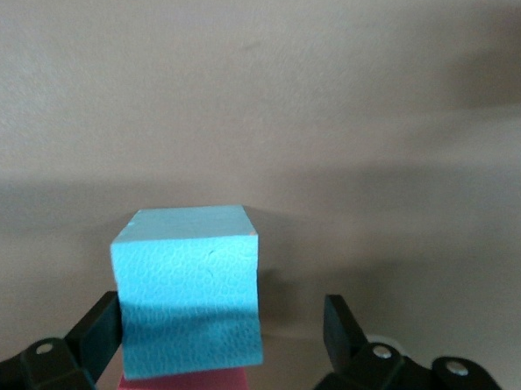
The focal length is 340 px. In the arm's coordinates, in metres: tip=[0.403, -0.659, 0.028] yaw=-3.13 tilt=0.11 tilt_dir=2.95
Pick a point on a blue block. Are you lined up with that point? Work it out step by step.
Blue block: pixel (189, 288)
Spot straight below the gripper: (225, 311)
Offset right in the image ≈ -0.016 m
Offset up in the image ≈ 0.021 m
Image right, in the arm's axes = (cos(yaw), sin(yaw)) = (cos(-3.13), sin(-3.13)) = (-1.000, -0.012)
Image up, in the arm's axes = (-sin(yaw), cos(yaw)) = (0.012, -1.000)
Move = offset right × image right + offset up × image up = -0.016 × (-1.000, -0.012) + 0.021 × (0.012, -1.000) = (0.016, -0.021) m
New position = tip + move = (0.403, -0.659) + (0.016, -0.021) = (0.419, -0.680) m
Length of the move = √(0.016² + (-0.021)²) = 0.026 m
Lined up (within 0.02 m)? 0.026 ≥ 0.02, so no
